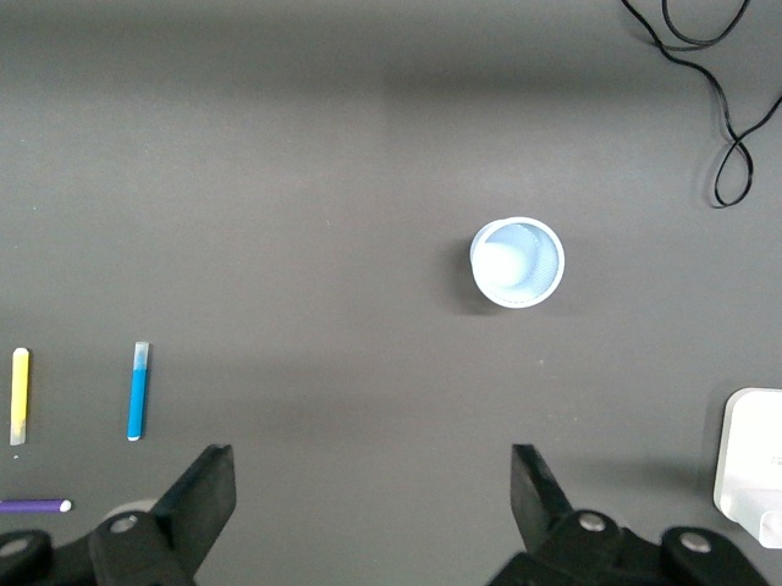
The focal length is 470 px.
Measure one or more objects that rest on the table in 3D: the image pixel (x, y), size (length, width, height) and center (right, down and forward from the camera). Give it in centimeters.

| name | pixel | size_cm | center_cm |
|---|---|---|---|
| white cup | [516, 261] | [8.9, 8.8, 9.1] | [13.1, -3.6, 51.9] |

